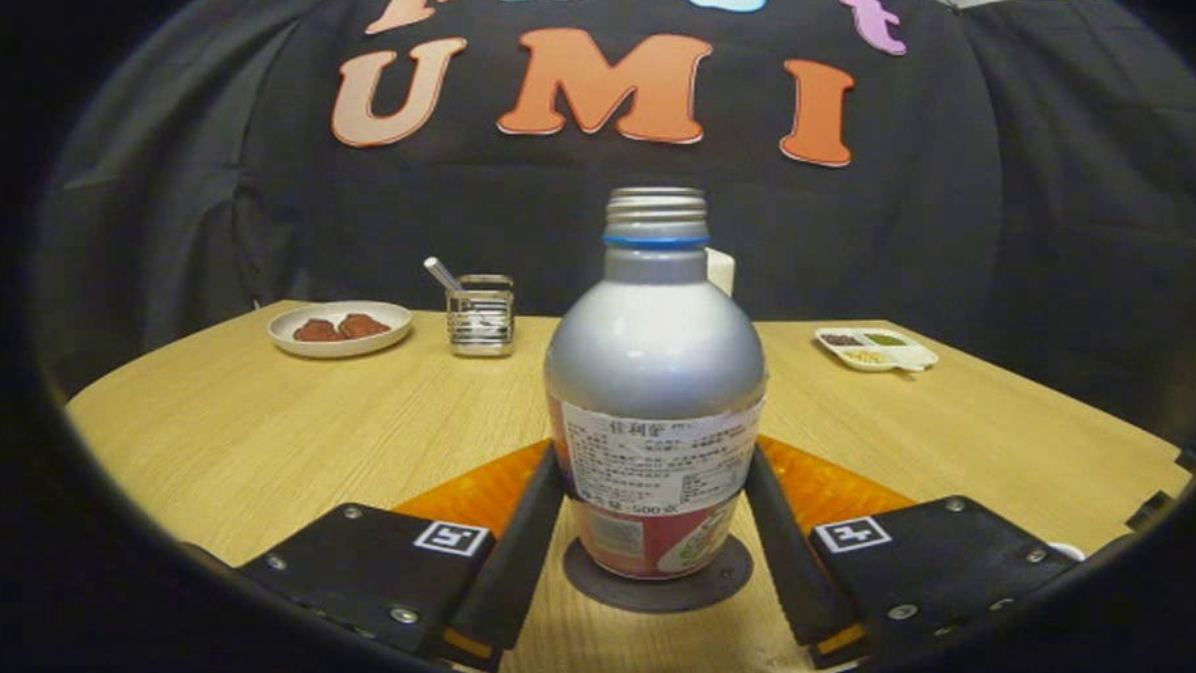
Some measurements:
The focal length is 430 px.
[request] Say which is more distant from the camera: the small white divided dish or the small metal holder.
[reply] The small white divided dish is deeper.
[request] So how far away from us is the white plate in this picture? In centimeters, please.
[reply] Roughly 48.3 cm from the viewpoint.
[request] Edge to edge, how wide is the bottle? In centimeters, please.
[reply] Just about 5.9 cm.
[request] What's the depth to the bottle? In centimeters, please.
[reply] It's roughly 9.7 cm from the lens.
